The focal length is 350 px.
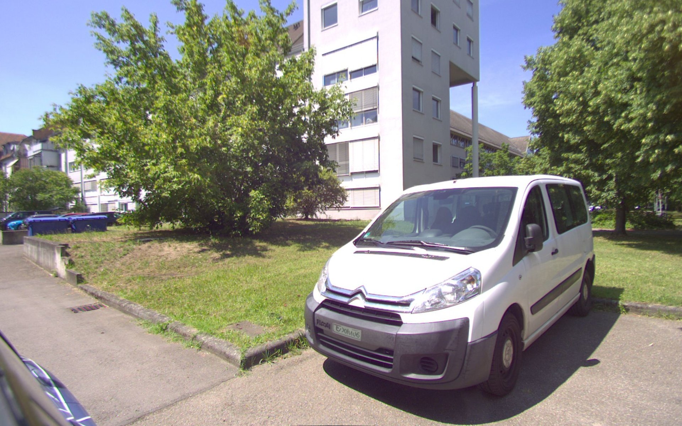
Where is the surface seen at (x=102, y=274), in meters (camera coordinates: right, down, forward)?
(-5.18, 1.35, 7.88)

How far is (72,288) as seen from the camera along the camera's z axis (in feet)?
25.0

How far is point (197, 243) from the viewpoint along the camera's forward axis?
9729 mm

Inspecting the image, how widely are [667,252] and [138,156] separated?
15530mm

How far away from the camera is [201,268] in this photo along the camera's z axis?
310 inches

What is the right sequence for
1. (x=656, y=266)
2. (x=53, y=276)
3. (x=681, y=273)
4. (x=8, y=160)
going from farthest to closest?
(x=8, y=160) → (x=53, y=276) → (x=656, y=266) → (x=681, y=273)

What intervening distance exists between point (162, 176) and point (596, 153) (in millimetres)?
16563

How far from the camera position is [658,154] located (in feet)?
34.2

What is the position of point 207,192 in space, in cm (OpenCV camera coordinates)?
(-360, -52, 992)

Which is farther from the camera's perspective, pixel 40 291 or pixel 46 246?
pixel 46 246

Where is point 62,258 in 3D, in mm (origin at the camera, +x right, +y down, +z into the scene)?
(-6457, 1085, 8368)

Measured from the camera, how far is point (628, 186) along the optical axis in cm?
1367

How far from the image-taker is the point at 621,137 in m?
11.4

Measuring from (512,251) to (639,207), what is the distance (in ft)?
50.1

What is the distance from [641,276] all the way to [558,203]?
4594 millimetres

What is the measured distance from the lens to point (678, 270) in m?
7.37

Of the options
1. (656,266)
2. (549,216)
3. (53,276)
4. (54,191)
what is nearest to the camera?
(549,216)

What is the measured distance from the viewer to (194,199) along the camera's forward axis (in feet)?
37.5

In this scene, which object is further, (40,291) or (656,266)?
(656,266)

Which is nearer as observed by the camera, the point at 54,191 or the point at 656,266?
the point at 656,266

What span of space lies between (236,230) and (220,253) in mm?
3122

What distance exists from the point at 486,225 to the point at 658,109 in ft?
25.4

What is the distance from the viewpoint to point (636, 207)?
13984 mm
